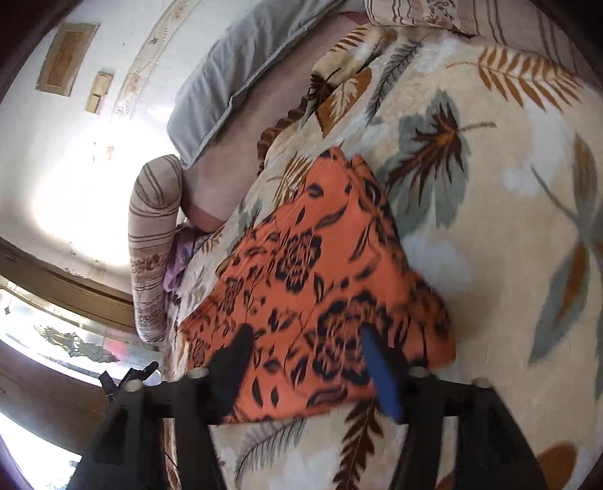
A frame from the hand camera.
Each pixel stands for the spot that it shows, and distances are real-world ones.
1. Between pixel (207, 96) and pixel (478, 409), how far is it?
It's about 53.6 centimeters.
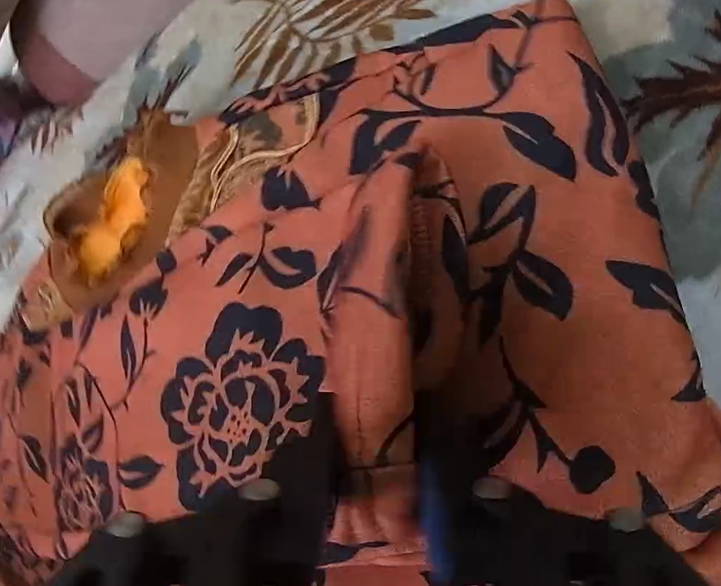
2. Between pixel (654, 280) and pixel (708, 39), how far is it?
It's about 11.1 centimeters.
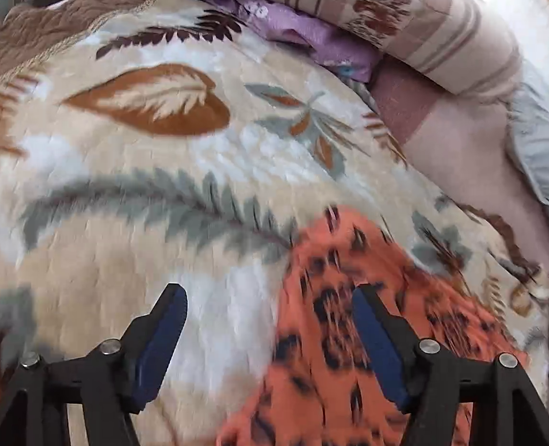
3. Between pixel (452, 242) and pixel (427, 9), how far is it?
It's about 33.2 centimeters.
